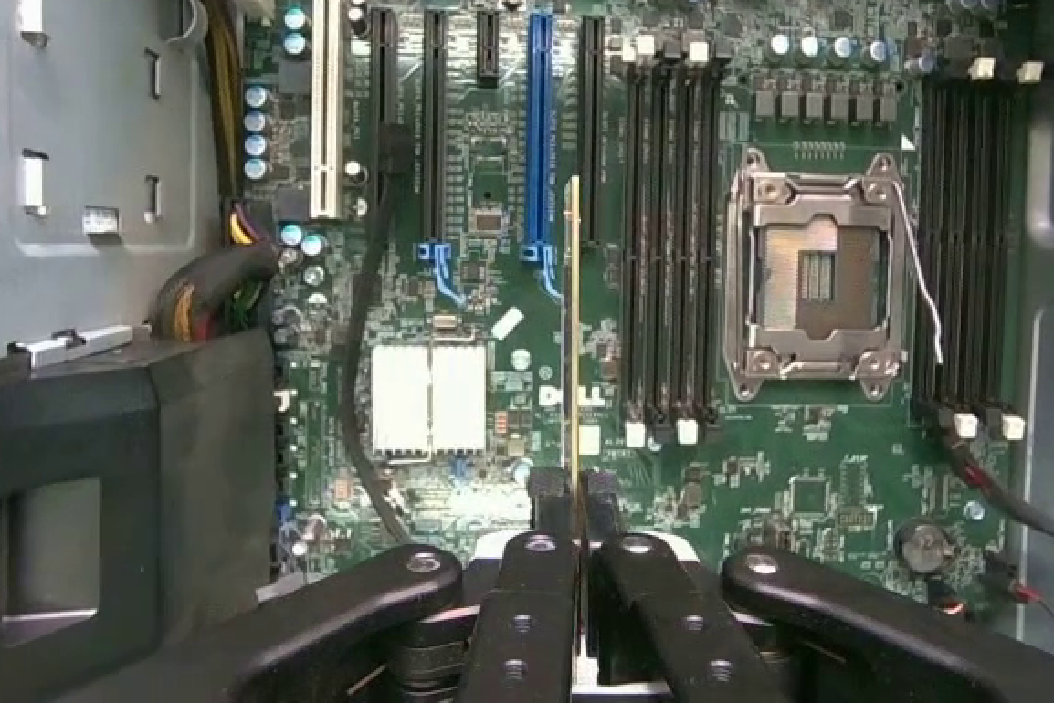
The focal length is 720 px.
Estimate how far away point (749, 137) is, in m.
0.292
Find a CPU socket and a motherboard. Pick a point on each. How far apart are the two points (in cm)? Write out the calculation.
CPU socket: at (813, 300), depth: about 29.4 cm
Motherboard: at (656, 282), depth: about 28.9 cm
Difference in the image plane: about 6.6 cm
Depth difference = 29.4 - 28.9 = 0.5 cm
Total distance = sqrt(difference in the image plane^2 + depth difference^2) = sqrt(6.6^2 + 0.5^2) = 6.6 cm
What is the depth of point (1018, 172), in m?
0.301
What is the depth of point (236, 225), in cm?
25.1
